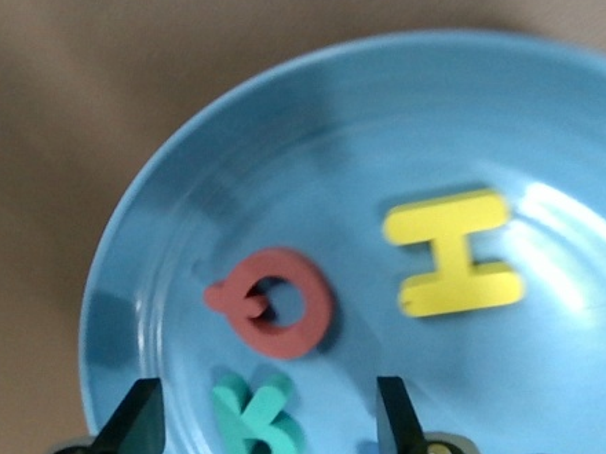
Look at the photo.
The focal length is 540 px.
- range to the yellow letter @ (459, 285): 13.7cm
- up-down alignment to the yellow letter @ (459, 285), tool frame: up by 4.2cm
- the yellow letter @ (459, 285) side-to-side offset: right by 5.0cm
